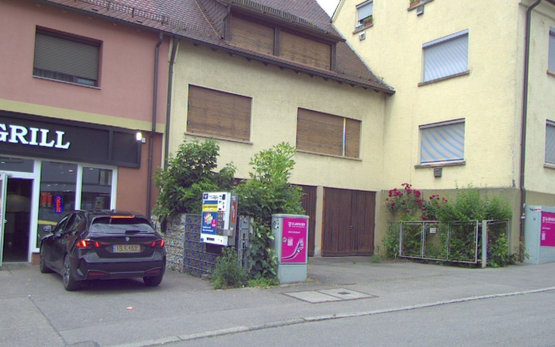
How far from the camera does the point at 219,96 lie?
48.4 feet

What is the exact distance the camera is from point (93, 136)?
12.0 m

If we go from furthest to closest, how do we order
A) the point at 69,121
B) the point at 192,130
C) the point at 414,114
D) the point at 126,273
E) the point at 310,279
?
the point at 414,114, the point at 192,130, the point at 69,121, the point at 310,279, the point at 126,273

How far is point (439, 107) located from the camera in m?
17.1

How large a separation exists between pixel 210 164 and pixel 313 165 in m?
5.71

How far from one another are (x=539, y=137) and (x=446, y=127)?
2794 mm

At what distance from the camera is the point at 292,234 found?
959 centimetres

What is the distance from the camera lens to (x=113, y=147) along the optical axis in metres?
12.4

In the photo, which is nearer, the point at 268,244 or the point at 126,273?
the point at 126,273

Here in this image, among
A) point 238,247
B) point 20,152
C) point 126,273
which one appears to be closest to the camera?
point 126,273

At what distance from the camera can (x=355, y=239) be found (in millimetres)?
18041

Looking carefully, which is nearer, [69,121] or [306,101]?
[69,121]

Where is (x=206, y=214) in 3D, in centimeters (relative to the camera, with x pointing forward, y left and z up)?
(943, 149, -82)

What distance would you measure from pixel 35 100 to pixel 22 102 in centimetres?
32

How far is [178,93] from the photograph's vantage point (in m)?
13.7

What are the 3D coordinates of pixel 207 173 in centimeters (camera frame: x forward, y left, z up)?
(1191, 185, 1)

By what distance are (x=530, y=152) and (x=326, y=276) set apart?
9.11 meters

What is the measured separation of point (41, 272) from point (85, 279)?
5.41 feet

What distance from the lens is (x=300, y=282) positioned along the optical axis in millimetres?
9352

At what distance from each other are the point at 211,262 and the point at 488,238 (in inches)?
353

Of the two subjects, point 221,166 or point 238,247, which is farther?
point 221,166

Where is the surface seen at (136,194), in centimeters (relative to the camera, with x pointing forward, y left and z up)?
(1276, 405, -56)

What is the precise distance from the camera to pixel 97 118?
1205cm
